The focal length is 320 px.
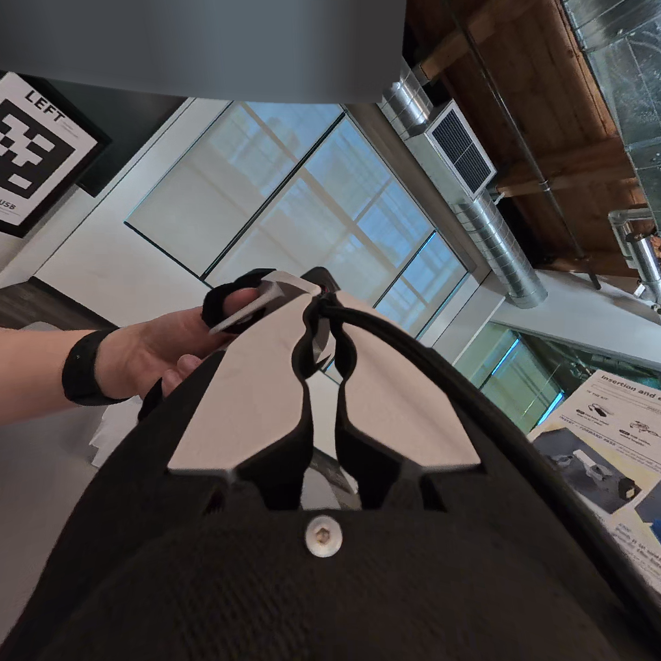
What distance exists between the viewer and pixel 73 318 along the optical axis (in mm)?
2319

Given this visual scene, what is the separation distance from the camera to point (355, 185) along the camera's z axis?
3.08 meters

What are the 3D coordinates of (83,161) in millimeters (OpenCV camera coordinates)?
(-570, -394, 707)

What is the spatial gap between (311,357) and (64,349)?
243mm

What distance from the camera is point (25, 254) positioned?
6.550 ft

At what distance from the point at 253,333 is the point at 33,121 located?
827 mm

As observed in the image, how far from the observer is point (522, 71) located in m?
2.21

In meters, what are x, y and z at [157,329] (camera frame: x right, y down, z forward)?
(-0.129, -0.003, 0.236)

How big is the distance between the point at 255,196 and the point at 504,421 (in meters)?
3.05

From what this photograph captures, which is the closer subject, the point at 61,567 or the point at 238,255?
the point at 61,567

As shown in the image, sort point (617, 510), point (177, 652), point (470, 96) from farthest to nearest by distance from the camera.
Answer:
point (470, 96), point (617, 510), point (177, 652)

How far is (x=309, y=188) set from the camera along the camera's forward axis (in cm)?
292.8

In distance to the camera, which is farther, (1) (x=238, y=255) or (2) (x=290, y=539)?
(1) (x=238, y=255)

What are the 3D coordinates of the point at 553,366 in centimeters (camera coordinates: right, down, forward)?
(319.8, 48.0, 461.8)

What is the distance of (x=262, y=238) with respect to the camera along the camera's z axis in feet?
9.47

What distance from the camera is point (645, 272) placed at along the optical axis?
2115mm

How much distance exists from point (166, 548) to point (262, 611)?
0.02 meters

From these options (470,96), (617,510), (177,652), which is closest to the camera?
(177,652)

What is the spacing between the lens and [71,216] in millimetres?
2130

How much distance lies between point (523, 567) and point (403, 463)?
23 mm

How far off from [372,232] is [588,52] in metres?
2.08

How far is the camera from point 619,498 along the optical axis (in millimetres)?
408

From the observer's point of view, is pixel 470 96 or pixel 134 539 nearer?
pixel 134 539
